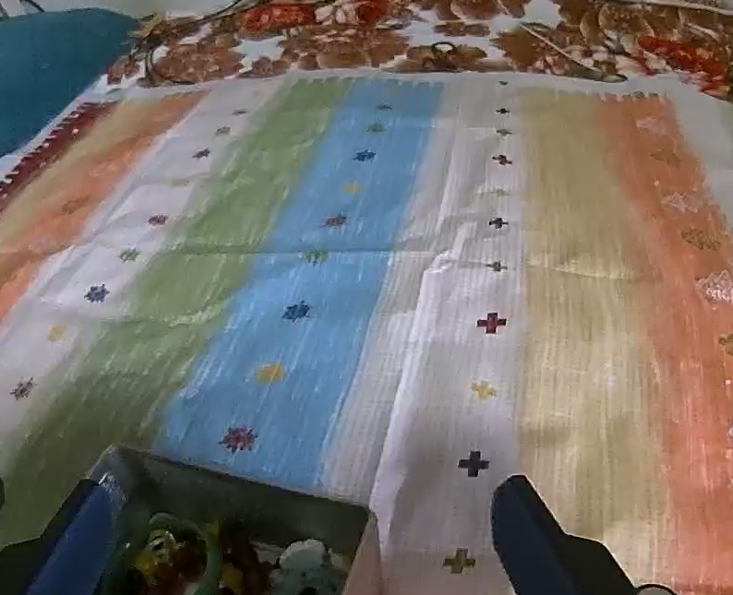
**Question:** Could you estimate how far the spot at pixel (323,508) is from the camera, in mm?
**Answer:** Roughly 233 mm.

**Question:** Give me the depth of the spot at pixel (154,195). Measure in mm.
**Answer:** Approximately 572 mm.

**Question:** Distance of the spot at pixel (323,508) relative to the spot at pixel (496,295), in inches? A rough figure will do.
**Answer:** Estimated: 9 in.

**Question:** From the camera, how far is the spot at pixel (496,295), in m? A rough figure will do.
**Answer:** Roughly 0.40 m from the viewpoint.

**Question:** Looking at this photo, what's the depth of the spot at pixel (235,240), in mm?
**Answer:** 496 mm, roughly.

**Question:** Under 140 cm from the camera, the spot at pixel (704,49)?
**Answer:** Yes

